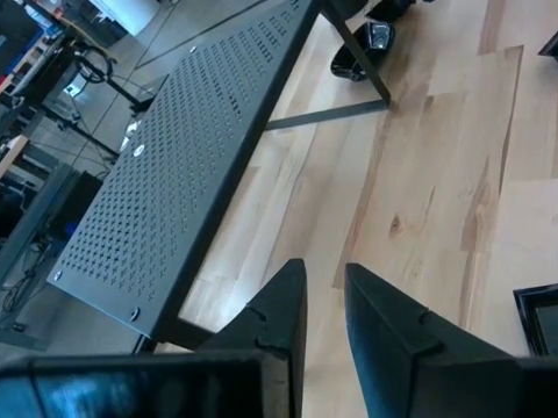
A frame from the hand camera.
more distant: pixel (227, 38) or pixel (30, 209): pixel (30, 209)
pixel (107, 258) depth: 12.5 inches
sensor-to-pixel (496, 189) distance: 11.6 inches
farther from camera (pixel (443, 122) vs pixel (223, 237)): pixel (223, 237)
pixel (493, 136) distance from viewpoint: 12.6 inches
line length pixel (227, 38) to pixel (443, 122): 9.6 inches
real distance pixel (107, 258) to pixel (30, 209): 99.2 inches
